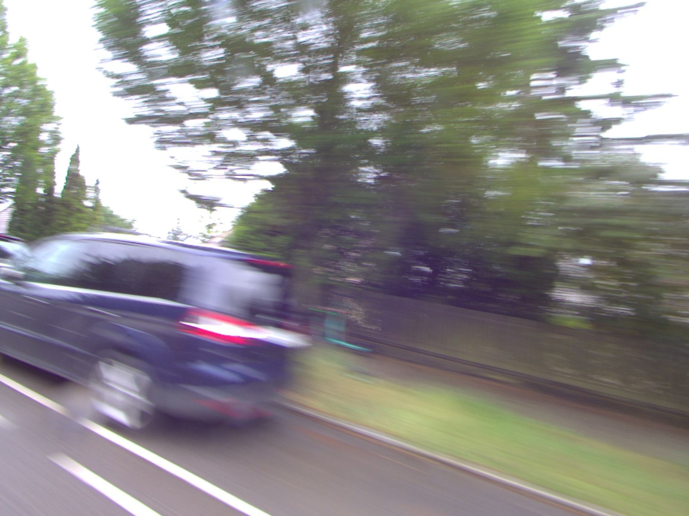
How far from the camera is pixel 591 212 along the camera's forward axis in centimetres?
709

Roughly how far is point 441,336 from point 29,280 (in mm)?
8296

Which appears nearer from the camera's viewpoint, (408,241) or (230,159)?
(230,159)

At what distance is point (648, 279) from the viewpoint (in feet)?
24.3

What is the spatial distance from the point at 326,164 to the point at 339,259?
24.5 ft

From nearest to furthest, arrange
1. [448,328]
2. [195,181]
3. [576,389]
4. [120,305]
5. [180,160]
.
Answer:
[120,305]
[180,160]
[195,181]
[576,389]
[448,328]

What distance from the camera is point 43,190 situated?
15399 mm

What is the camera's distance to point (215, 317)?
3.50 metres

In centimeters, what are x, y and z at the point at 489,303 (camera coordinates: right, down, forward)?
(319, 98, 950)

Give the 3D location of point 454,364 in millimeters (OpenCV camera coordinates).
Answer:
(2249, 2100, 8728)

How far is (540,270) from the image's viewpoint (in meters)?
8.54

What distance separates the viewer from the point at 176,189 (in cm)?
646

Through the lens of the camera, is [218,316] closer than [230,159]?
Yes

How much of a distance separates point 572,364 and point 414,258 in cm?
398

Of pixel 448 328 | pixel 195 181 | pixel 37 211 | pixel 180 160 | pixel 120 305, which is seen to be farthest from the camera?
pixel 37 211

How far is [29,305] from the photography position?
4339 millimetres

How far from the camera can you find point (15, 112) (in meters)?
12.9

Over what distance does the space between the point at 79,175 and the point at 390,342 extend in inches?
548

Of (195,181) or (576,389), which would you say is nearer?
(195,181)

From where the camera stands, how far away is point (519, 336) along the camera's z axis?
27.5 feet

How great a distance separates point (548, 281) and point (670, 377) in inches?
92.1

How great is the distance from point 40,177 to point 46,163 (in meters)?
0.61

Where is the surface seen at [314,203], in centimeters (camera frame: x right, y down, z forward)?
(-44, -74, 604)
